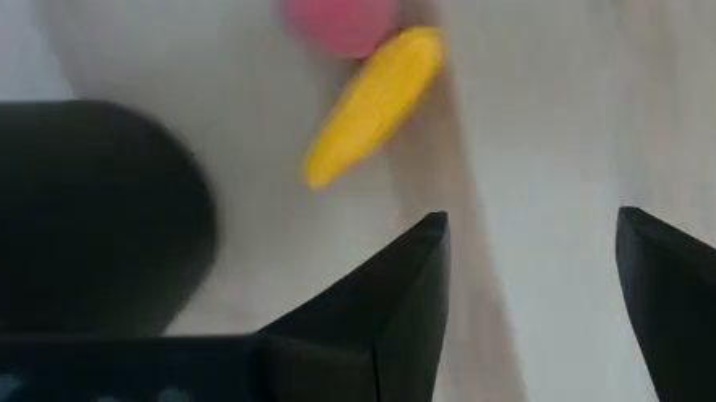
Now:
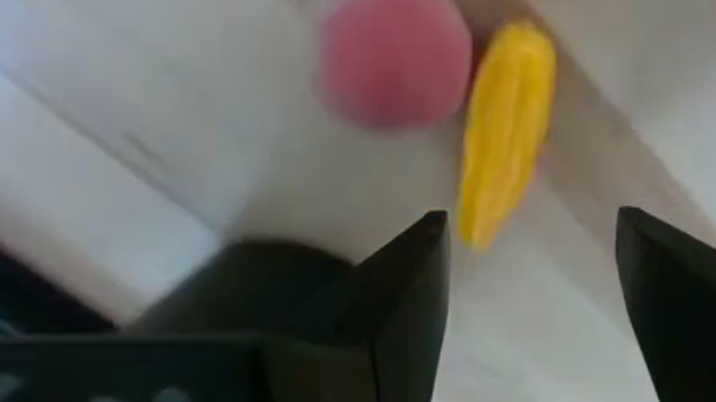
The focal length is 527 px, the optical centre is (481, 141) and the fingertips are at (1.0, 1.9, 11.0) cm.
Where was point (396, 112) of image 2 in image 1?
[321, 38]
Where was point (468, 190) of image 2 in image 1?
[331, 133]
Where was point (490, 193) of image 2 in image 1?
[346, 141]
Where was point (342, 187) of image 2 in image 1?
[223, 87]
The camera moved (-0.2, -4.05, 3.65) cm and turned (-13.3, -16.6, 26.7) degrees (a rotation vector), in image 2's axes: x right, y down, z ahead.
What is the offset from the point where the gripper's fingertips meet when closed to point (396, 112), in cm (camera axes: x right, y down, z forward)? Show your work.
In image 1: (321, 38)
Lens distortion: small
With the camera's turn undone = (321, 38) rotated by (13.3, 16.6, -26.7) degrees = (412, -33)
Parallax in y = -33 - 112 = -145 px
Pixels from centre = -33 - 141 = -174 px
Depth = (focal length × move down - pixels from centre × move ahead) / parallax = (527 × (-4.05) - (-174) × 3.65) / (-145) = (-2134.35 - (-635.1)) / (-145) = -1499.25 / (-145) = 10.3 cm
Right of the camera = (x - centre x) × depth / focal length = (396 - 481) × 10.3 / 527 = -1.7 cm
Down from the camera = (y - centre y) × depth / focal length = (112 - 141) × 10.3 / 527 = -0.6 cm
From the fingertips = (right, down, depth) - fingertips = (-1.7, -0.6, 10.3) - (1.0, 1.9, 11.0) = (-2.7, -2.5, -0.7) cm
Between the fingers? no
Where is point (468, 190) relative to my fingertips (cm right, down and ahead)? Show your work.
In image 1: (331, 133)
Lens distortion: small
With the camera's turn undone = (331, 133) rotated by (13.3, 16.6, -26.7) degrees = (466, 47)
Parallax in y = 47 - 190 = -143 px
Pixels from centre = 47 - 141 = -94 px
Depth = (focal length × move down - pixels from centre × move ahead) / parallax = (527 × (-4.05) - (-94) × 3.65) / (-143) = (-2134.35 - (-343.1)) / (-143) = -1791.25 / (-143) = 12.5 cm
Right of the camera = (x - centre x) × depth / focal length = (468 - 481) × 12.5 / 527 = -0.3 cm
Down from the camera = (y - centre y) × depth / focal length = (190 - 141) × 12.5 / 527 = 1.2 cm
From the fingertips = (right, down, depth) - fingertips = (-0.3, 1.2, 12.5) - (1.0, 1.9, 11.0) = (-1.3, -0.7, 1.5) cm
Between the fingers? no
